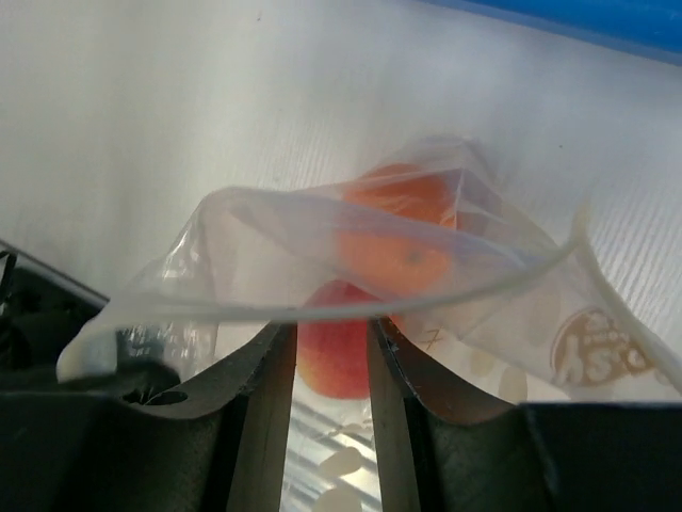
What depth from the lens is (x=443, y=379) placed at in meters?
0.086

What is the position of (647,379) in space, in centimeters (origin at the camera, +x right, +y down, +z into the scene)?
(17.6, 6.9, 23.7)

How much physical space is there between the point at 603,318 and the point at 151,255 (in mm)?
350

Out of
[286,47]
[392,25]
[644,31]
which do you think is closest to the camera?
[644,31]

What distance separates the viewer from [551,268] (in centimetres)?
25.4

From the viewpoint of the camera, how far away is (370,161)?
288mm

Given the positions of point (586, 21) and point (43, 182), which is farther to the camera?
point (43, 182)

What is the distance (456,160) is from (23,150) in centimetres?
41.5

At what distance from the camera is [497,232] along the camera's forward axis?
261 millimetres

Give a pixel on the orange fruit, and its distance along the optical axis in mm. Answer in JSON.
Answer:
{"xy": [400, 240], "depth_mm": 275}

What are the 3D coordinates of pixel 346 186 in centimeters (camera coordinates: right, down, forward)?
(0.4, -5.2, 29.5)

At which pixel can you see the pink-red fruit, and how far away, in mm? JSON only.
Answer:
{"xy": [336, 353], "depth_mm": 241}

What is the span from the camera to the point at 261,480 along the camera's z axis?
0.081m

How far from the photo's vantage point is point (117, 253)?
1.264 feet

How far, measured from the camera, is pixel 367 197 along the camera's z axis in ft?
0.940

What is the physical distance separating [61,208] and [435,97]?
1.193 feet

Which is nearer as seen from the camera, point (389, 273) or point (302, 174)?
point (389, 273)

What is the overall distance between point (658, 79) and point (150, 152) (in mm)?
359

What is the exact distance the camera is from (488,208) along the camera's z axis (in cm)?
26.2
